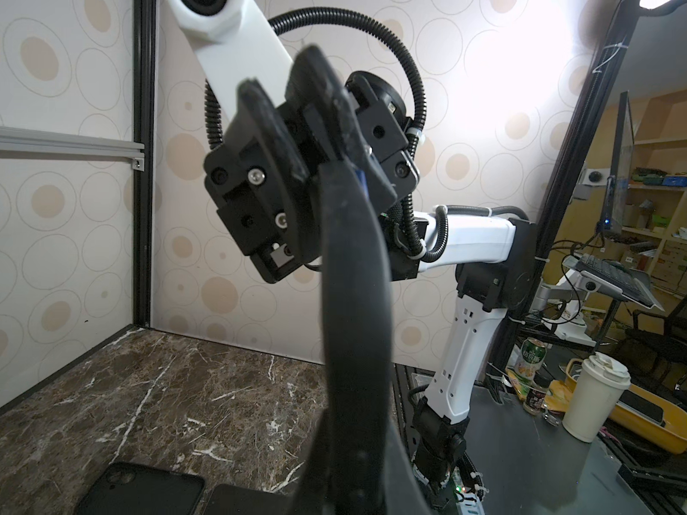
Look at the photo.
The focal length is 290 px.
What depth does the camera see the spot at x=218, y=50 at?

14.0 cm.

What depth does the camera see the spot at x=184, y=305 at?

84.3 cm.

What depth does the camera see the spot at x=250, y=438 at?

54.5 cm.

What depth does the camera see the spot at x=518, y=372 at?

89.3 cm.

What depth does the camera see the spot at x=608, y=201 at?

50.4 cm.

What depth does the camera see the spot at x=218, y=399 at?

61.2 cm.

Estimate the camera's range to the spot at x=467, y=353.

43.9 cm.

